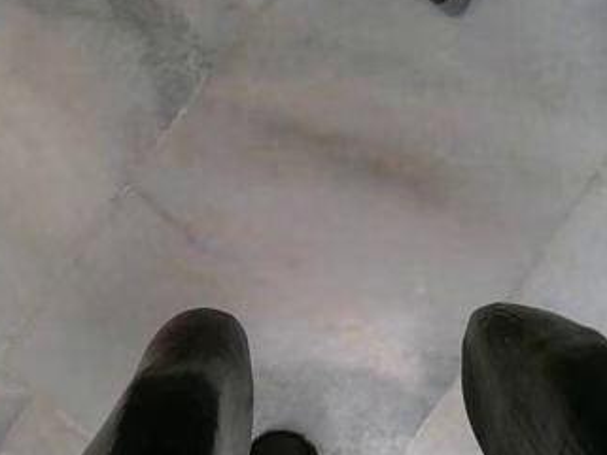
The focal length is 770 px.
Along the viewing direction, how far away is the pale tiled floor at (x=239, y=157)?
A: 26.7 inches
B: 13.0 inches
C: 54.9 inches
Answer: A
Can you measure the pale tiled floor at (x=239, y=157) to pixel (x=532, y=142)?
A: 16.8 inches
B: 10.1 inches
C: 6.1 inches
D: 3.7 inches
Answer: B
Estimate the true distance between pixel (x=277, y=174) and pixel (x=157, y=110).
A: 4.8 inches
B: 2.4 inches
Answer: A
Camera distance of pixel (x=254, y=316)?
A: 25.6 inches
B: 15.6 inches
C: 9.5 inches
Answer: A
Camera-to-pixel (x=277, y=174) range?
A: 56.0 inches
B: 26.6 inches
C: 247.7 inches
D: 117.7 inches
Answer: B
What's the depth of pixel (x=568, y=216) in this frame?
A: 39.2 inches
B: 26.3 inches
C: 17.7 inches
Answer: B
What depth would a depth sensor at the camera report for pixel (x=532, y=142)?
A: 9.1 inches
B: 26.9 inches
C: 15.7 inches
Answer: B
